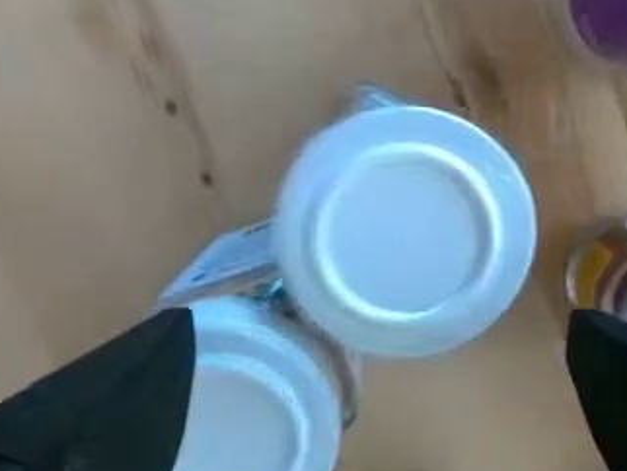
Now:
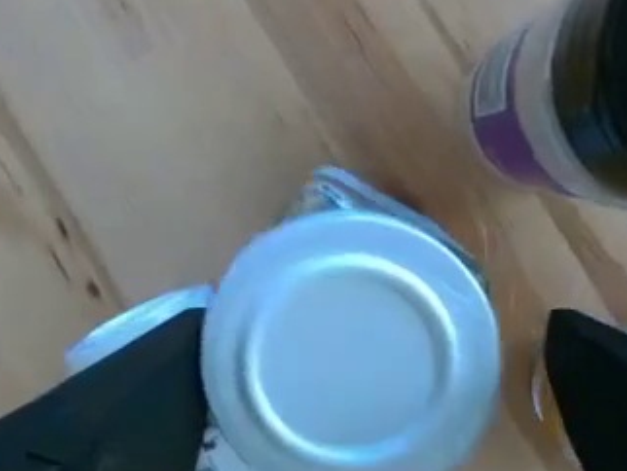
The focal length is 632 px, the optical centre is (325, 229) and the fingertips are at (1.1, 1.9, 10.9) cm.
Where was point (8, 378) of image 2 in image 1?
[94, 202]
